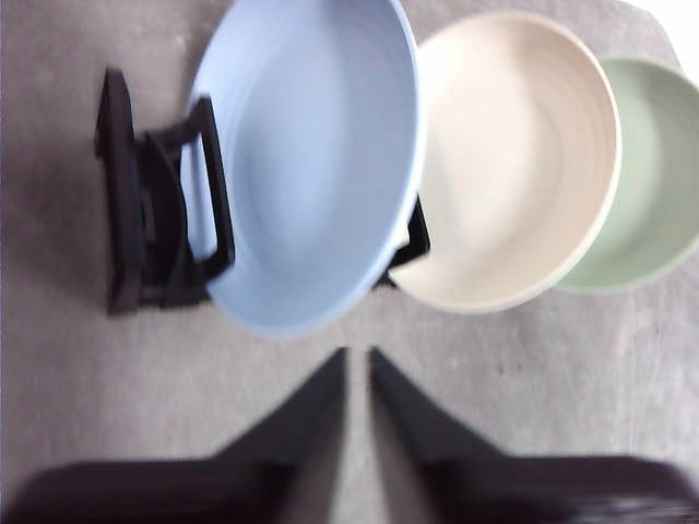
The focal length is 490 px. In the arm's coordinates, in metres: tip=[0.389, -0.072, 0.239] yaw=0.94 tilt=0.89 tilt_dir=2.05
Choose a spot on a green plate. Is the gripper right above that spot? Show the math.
Green plate: pixel (649, 234)
Going straight down, the gripper lands at: (183, 442)
Gap right in the image: about 0.314 m
Gap up in the image: about 0.156 m
Image right, in the arm's axes = (cos(yaw), sin(yaw)) = (cos(0.94), sin(0.94)) = (0.590, 0.808)
Image up, in the arm's axes = (-sin(yaw), cos(yaw)) = (-0.808, 0.590)
Move = gap right * image right + gap up * image up = 0.314 * (0.590, 0.808) + 0.156 * (-0.808, 0.590) = (0.059, 0.346) m
Goal = tip + move = (0.389, -0.072) + (0.059, 0.346) = (0.448, 0.274) m
Length of the move = sqrt(0.059^2 + 0.346^2) = 0.351 m
Lined up (within 0.02 m)? 0.351 >= 0.02, so no
